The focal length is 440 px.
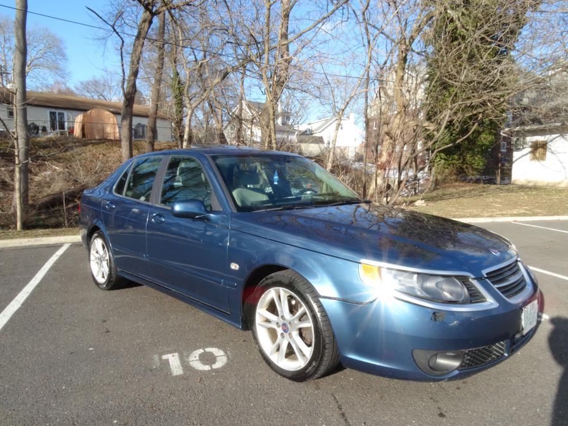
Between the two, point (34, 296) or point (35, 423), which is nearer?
point (35, 423)

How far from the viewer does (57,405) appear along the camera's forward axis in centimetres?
276

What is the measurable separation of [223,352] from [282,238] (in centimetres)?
115

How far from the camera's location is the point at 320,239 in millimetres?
2872

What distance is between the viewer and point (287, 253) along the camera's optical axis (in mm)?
2946

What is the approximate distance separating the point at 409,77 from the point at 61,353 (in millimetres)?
10348

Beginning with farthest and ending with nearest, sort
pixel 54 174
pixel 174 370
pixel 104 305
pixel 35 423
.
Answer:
pixel 54 174 → pixel 104 305 → pixel 174 370 → pixel 35 423

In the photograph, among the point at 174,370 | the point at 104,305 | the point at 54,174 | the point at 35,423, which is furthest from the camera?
the point at 54,174

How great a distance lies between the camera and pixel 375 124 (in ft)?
40.1

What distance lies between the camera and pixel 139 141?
26.7 m

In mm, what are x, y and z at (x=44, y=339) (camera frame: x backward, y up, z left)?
(-3755, -1085, 2043)

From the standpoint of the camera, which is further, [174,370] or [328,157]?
[328,157]

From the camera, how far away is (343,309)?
2651 millimetres

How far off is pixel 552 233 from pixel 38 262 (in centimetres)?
965

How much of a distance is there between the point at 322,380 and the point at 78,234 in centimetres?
724

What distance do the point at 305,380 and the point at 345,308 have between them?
0.63 meters

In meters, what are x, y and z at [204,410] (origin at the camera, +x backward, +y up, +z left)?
(-2.70, -1.22, 0.49)

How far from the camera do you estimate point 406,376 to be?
2.57 meters

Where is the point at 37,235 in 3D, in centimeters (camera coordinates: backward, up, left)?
(-867, -44, 486)

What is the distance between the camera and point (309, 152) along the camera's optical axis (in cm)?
2227

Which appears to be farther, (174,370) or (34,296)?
(34,296)

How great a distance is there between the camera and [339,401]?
2808 millimetres

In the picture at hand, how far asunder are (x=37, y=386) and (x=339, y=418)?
2.03 metres
